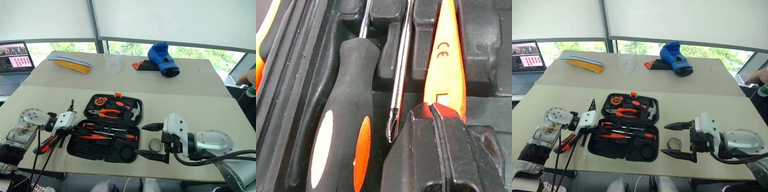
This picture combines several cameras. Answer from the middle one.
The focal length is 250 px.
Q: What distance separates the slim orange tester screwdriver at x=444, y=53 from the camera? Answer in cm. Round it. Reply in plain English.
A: In this image, the depth of the slim orange tester screwdriver at x=444, y=53 is roughly 11 cm.
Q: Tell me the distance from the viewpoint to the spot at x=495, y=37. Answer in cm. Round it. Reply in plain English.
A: The distance between the lens and the spot at x=495, y=37 is 11 cm.
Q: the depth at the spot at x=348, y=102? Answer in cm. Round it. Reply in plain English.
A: Measured from the camera, the spot at x=348, y=102 is 11 cm away.
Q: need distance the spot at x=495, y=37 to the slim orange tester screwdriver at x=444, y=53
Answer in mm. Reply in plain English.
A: The spot at x=495, y=37 and the slim orange tester screwdriver at x=444, y=53 sit about 26 mm from each other.
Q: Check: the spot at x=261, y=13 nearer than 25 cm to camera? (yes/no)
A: yes
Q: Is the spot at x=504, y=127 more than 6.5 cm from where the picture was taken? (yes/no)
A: yes
